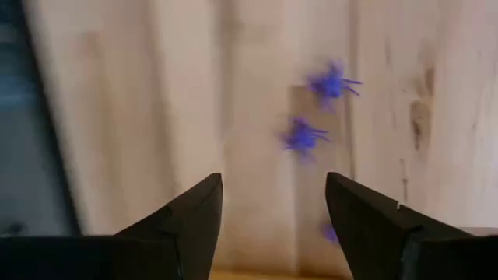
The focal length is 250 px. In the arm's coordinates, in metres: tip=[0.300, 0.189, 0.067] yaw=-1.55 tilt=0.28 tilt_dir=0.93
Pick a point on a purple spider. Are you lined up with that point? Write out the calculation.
Purple spider: at (303, 136)
Where the gripper would land: (291, 148)
Error right in the image ≈ 0.008 m
Error up in the image ≈ 0.009 m
Image right, in the arm's axes = (cos(yaw), sin(yaw)) = (cos(-1.55), sin(-1.55)) = (0.021, -1.000)
Image up, in the arm's axes = (-sin(yaw), cos(yaw)) = (1.000, 0.021)
Move = error right * image right + error up * image up = 0.008 * (0.021, -1.000) + 0.009 * (1.000, 0.021) = (0.009, -0.008) m
Goal = tip + move = (0.300, 0.189) + (0.009, -0.008) = (0.309, 0.181) m
Length of the move = sqrt(0.009^2 + (-0.008)^2) = 0.012 m
Lined up (within 0.02 m)? 0.012 < 0.02, so yes
